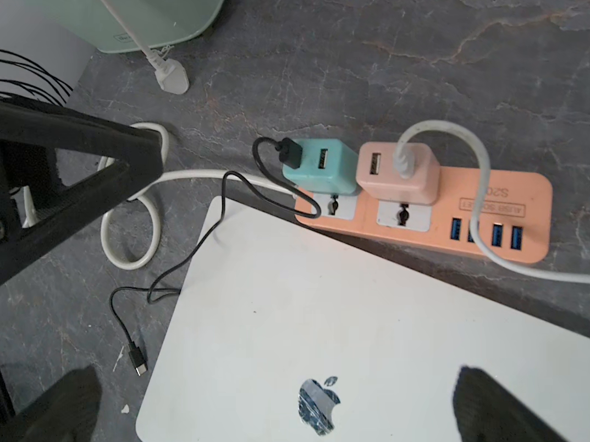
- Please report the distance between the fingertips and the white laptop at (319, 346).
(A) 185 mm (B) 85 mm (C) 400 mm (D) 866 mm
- A
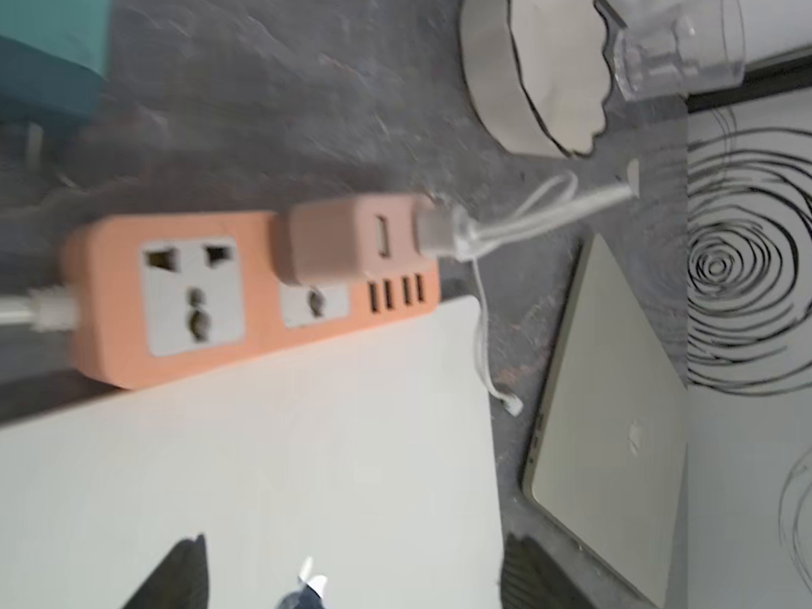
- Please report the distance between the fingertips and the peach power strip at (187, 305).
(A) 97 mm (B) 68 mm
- A
